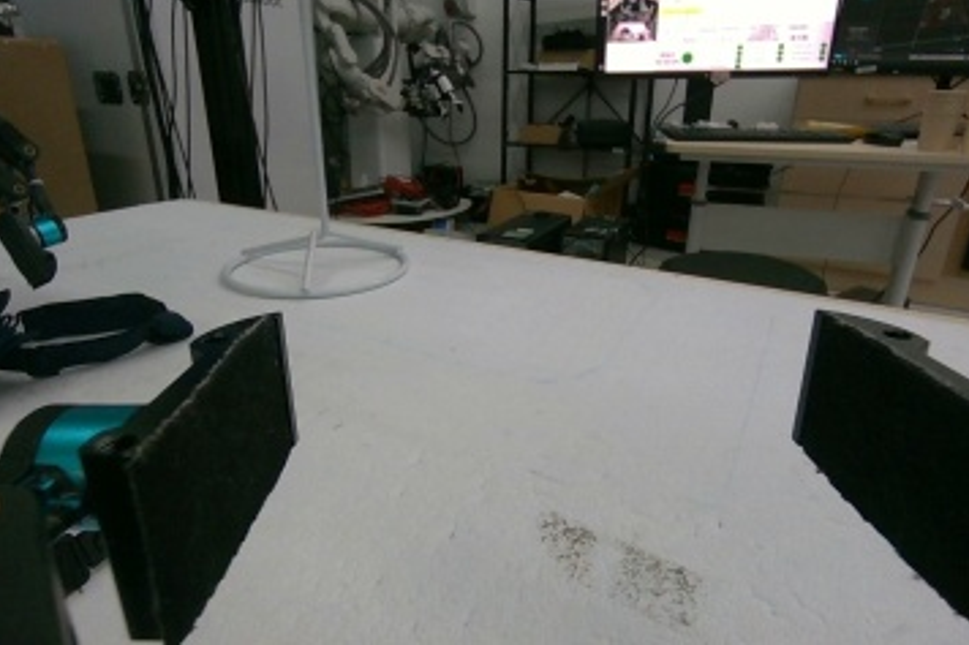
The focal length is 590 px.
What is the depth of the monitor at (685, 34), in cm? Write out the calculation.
Actual size ≈ 58.1 cm
Endpoints: (602, 34), (831, 34)
Apparent size = 831 − 602 = 229 px
Distance from the camera = focal length × actual size ÷ apparent size = 590 × 58.1 ÷ 229 = 149.7 cm
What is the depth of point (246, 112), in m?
1.381
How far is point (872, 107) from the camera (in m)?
2.090
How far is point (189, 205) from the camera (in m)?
0.690
